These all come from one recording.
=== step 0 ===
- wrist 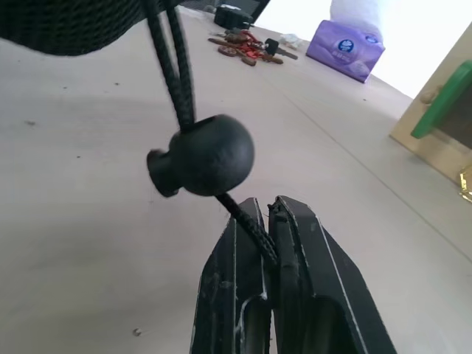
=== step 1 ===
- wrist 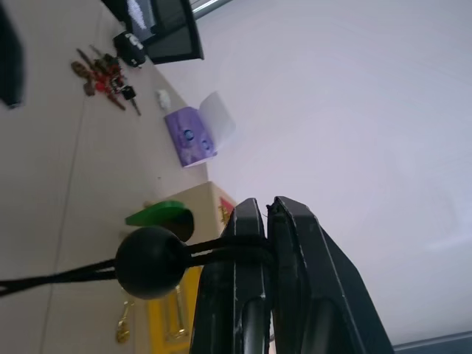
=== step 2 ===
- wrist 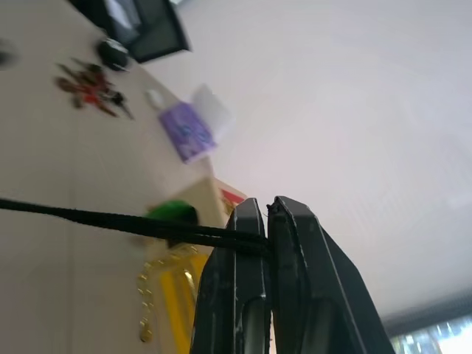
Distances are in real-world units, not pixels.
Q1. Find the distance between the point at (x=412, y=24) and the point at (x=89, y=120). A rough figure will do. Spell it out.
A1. Eight hundred eighty millimetres

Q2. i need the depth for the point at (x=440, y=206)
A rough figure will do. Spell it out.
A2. Eight hundred ninety-five millimetres

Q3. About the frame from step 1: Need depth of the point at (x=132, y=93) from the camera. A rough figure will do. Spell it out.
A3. Four hundred eighty-three millimetres

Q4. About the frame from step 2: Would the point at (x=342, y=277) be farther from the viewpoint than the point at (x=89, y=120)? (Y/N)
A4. N

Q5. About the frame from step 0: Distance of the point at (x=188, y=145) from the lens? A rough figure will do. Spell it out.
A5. Sixty-three millimetres

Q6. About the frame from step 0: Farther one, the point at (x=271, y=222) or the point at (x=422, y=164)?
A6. The point at (x=422, y=164)

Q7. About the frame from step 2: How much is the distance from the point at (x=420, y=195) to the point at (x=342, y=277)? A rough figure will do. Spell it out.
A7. One thousand twelve millimetres

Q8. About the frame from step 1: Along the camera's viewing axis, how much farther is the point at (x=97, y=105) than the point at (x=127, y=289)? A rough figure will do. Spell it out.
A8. Three hundred thirty millimetres

